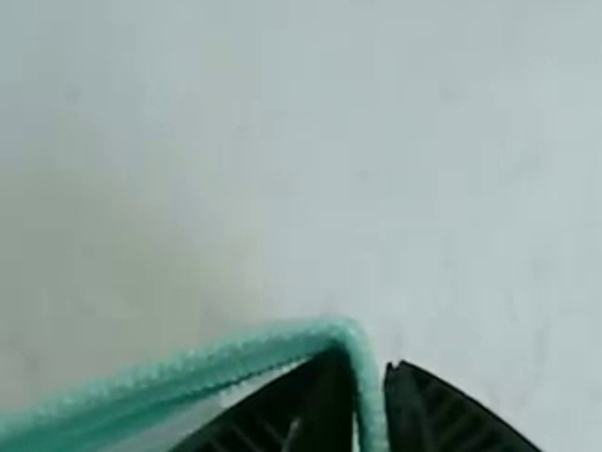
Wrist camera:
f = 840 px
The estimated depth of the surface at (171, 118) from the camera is 32.1 centimeters.
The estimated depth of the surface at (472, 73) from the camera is 30.9 centimeters.
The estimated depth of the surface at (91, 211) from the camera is 31.5 centimeters.
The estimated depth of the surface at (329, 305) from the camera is 29.8 centimeters.
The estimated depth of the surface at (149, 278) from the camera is 30.9 centimeters.
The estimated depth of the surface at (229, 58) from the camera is 32.4 centimeters.
